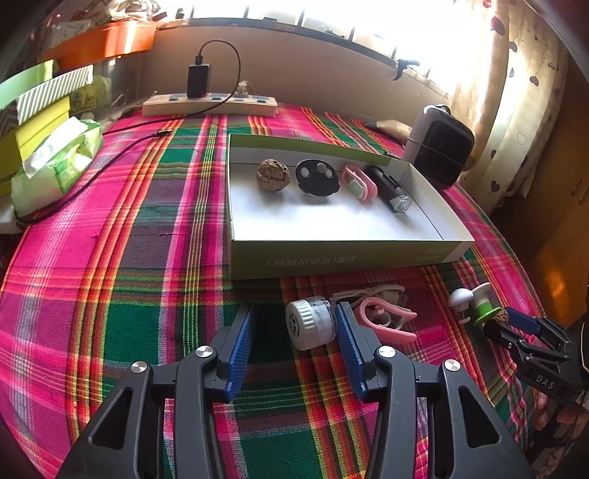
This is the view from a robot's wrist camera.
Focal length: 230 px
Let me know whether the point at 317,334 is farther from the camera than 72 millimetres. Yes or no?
yes

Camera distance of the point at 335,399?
approximately 105 millimetres

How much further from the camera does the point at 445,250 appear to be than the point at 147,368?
approximately 118 millimetres

